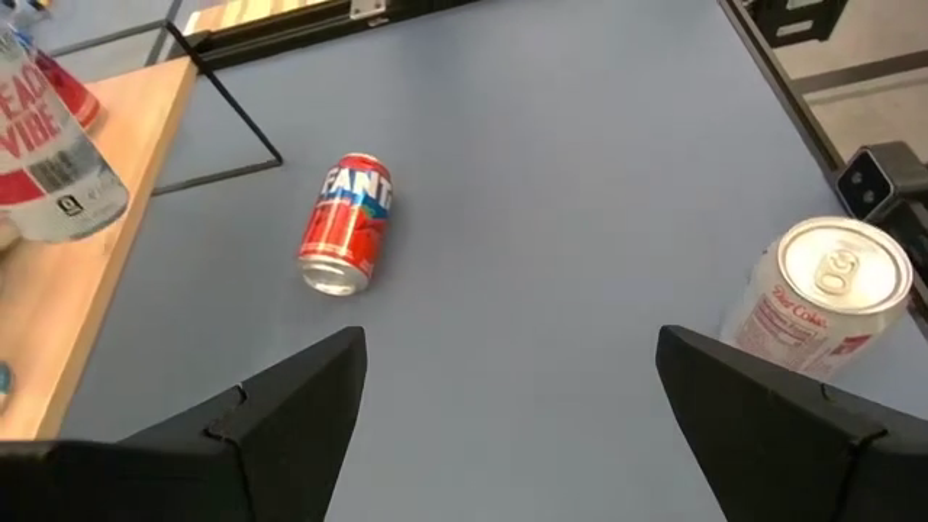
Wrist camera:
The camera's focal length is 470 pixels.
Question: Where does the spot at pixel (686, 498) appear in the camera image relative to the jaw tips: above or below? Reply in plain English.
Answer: In the camera image, the spot at pixel (686, 498) is below the jaw tips.

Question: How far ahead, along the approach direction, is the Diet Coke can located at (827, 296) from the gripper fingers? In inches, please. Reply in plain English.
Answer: The fingertips would come level with the Diet Coke can located at (827, 296) after a forward move of 4in.

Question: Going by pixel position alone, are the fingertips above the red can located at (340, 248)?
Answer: No.

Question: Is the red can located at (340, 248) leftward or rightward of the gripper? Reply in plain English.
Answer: To grasp the red can located at (340, 248), the jaws have to slide left.

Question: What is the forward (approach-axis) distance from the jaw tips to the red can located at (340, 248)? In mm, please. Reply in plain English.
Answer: Only counting the approach direction, the red can located at (340, 248) is forward of the fingertip plane by 266mm.

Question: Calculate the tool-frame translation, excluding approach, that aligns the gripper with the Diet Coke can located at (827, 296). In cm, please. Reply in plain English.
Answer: The sideways and vertical offset from the gripper's axis to the Diet Coke can located at (827, 296) is 16cm to the right and 3cm down.

